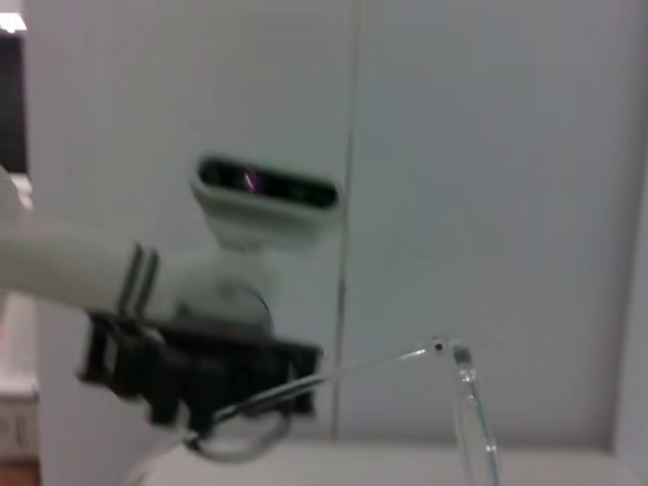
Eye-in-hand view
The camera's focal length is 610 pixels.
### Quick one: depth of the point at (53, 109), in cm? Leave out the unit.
74.9

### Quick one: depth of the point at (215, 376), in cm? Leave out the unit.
37.7

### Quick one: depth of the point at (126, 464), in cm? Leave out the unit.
81.8

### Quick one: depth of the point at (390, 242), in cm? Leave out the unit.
82.6

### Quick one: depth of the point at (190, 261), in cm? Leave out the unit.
43.1

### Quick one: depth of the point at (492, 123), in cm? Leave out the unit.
80.5

